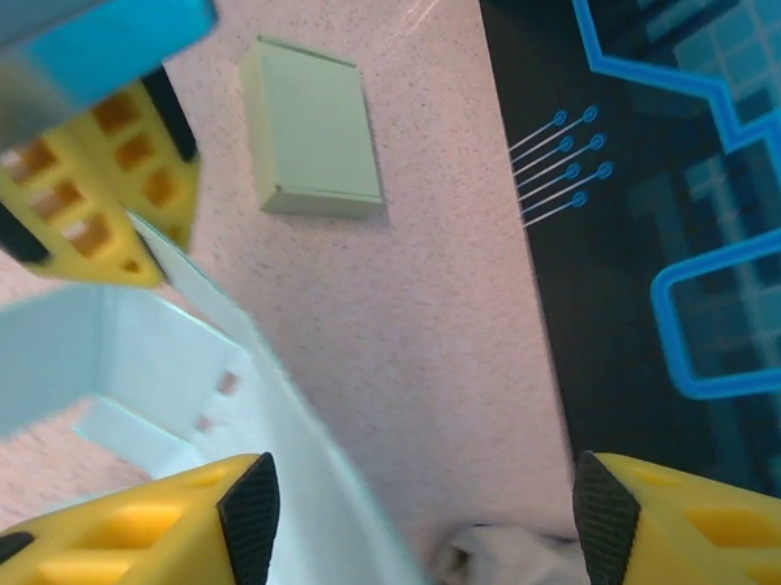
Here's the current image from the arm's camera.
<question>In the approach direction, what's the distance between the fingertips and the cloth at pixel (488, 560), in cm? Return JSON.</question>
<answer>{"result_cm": 21.3}</answer>
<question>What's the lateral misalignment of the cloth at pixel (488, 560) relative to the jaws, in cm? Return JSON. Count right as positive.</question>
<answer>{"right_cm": 5.6}</answer>
